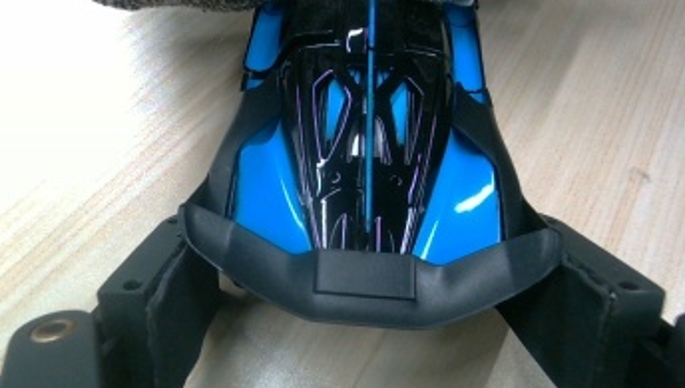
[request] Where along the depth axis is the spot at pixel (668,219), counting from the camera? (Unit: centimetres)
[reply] 12.7cm
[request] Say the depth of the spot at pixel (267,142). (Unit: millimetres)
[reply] 84mm
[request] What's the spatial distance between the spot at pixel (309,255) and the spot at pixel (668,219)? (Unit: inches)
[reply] 4.5in
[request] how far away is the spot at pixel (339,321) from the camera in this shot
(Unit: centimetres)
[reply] 6.4cm
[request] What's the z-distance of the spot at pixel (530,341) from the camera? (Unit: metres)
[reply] 0.083m
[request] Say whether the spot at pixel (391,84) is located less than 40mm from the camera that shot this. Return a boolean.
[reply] false
